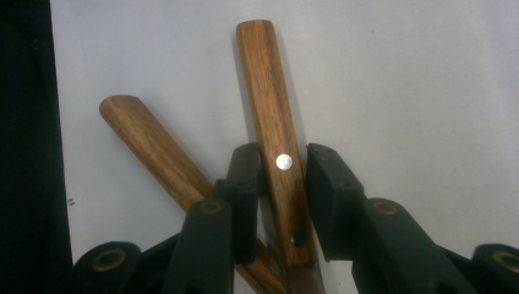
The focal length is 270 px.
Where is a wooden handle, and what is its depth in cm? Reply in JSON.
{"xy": [255, 31], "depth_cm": 9.7}
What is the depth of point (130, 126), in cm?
9.7
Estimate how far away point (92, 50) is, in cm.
11.9
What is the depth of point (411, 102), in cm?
11.7
